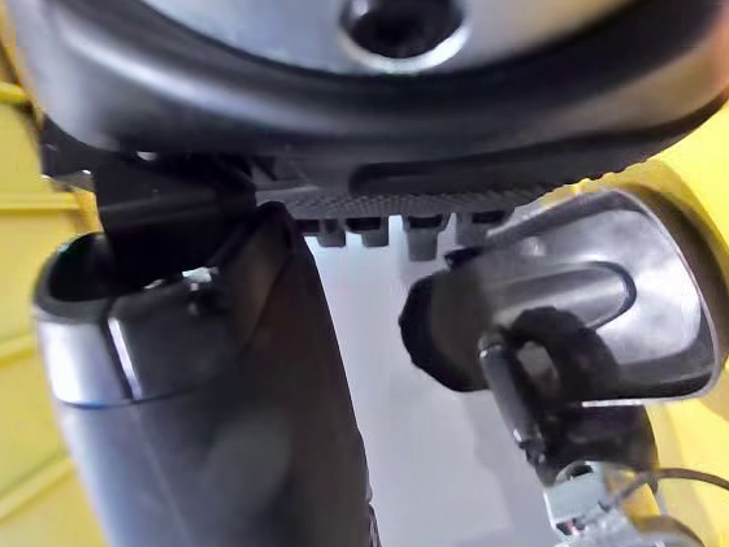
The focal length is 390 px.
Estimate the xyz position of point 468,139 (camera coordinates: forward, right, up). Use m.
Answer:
(0.056, 0.014, 0.019)

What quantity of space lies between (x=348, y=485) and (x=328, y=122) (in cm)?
6.6

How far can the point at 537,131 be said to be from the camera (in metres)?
0.055

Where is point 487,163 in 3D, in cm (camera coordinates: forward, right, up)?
(6.4, 2.0, 1.8)

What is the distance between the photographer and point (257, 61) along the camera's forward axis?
1.89 inches

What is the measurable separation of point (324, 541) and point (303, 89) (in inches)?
2.89

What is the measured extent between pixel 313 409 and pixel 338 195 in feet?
0.134

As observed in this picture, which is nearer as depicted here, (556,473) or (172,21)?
(172,21)

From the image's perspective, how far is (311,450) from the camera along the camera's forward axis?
6.5cm

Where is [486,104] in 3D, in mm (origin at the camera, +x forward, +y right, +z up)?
(52, 16, 22)

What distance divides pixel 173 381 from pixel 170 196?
27mm

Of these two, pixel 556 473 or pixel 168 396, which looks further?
pixel 556 473

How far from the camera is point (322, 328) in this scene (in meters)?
0.074

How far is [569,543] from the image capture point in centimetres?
22.0

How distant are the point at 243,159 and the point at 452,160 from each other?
0.110ft

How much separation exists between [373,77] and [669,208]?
257mm

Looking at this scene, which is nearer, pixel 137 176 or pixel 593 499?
pixel 137 176

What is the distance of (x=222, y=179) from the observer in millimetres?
62

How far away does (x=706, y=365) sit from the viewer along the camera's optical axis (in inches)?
8.96

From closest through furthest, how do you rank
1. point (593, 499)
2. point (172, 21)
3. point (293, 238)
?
point (172, 21) → point (293, 238) → point (593, 499)

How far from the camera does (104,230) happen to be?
0.058 m

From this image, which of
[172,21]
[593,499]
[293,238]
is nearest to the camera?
[172,21]

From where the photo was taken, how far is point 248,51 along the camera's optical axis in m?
0.047
